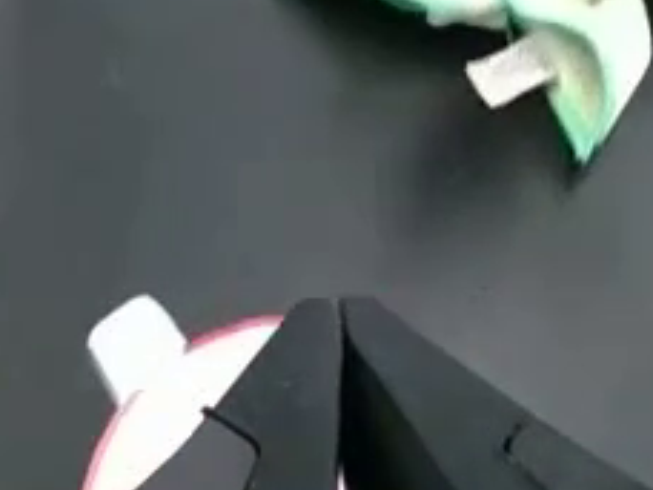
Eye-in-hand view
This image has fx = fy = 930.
What distance is the spot at (207, 454) from the camera at in m? Leave out the unit.
0.068
closer to camera: the spot at (253, 328) or the spot at (651, 104)?
spot at (253, 328)
What's the depth to the spot at (290, 1) in m? Leave out the unit.
0.397
Estimate how far the spot at (227, 136) lies from the spot at (568, 84) in the physical scene. Give it in m. Leave out the unit.
0.135
Guess how far the spot at (568, 84) is from the lens. Give it in m. Leave out the unit.
0.368
What is the depth value of the spot at (227, 136) in m? Leave out the unit.
0.361
